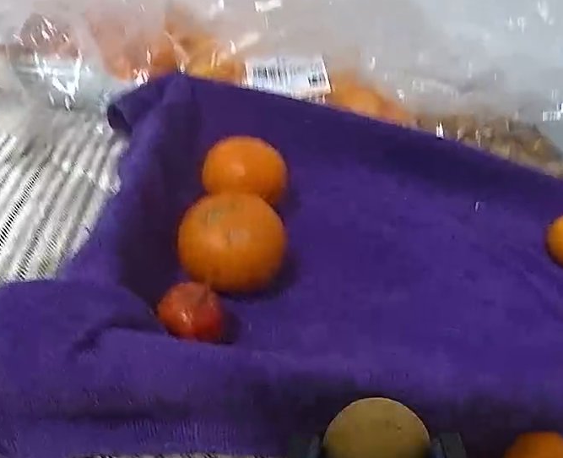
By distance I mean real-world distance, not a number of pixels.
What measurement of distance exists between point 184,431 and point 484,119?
0.346 m

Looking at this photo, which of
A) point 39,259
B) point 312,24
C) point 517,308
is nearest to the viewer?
point 39,259

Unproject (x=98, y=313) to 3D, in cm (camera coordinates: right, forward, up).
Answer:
(-4.8, 12.9, -2.0)

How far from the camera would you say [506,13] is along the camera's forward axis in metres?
0.373

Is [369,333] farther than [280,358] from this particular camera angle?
Yes

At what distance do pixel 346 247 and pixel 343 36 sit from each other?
0.663 ft

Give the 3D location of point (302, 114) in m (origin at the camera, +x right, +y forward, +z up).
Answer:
(0.011, 0.301, 0.067)

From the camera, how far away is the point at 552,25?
365 millimetres

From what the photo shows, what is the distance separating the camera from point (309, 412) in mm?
139

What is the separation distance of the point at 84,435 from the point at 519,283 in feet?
0.750

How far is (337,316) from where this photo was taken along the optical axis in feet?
0.671

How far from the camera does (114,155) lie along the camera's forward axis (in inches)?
10.86

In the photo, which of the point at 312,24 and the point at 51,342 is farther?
the point at 312,24

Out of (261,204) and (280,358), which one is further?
(261,204)

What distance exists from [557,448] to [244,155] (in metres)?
0.178

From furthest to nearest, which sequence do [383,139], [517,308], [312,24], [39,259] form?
[312,24], [383,139], [517,308], [39,259]

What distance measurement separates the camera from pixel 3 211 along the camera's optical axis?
0.217 m

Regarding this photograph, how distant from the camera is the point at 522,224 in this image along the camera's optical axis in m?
0.320

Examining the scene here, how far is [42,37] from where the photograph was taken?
0.288m

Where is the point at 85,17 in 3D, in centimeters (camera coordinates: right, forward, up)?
(-13.0, 30.1, 13.9)

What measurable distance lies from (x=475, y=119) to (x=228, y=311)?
287mm

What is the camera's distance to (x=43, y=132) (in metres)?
0.281
